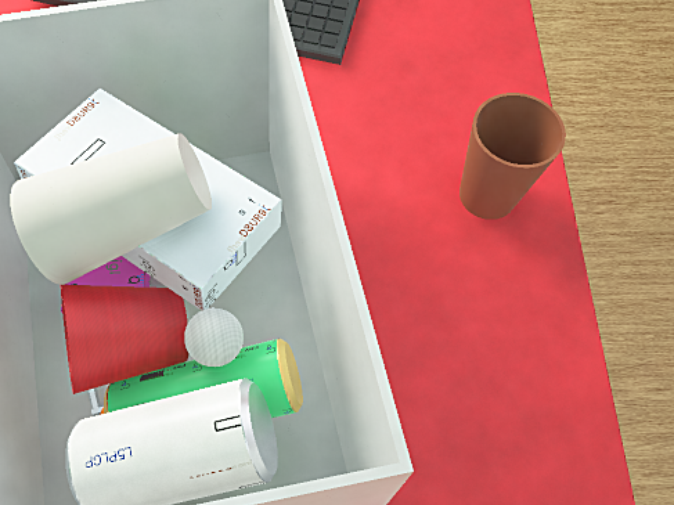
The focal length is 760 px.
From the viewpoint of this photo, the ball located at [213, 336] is 0.489 meters away.
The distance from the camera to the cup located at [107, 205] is 0.472 meters.
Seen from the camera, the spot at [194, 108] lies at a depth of 0.684 meters.
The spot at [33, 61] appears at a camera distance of 0.585 meters.
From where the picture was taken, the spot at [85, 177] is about 0.476 meters away.
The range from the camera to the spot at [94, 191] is 0.472 meters.
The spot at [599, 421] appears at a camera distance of 0.668 meters.
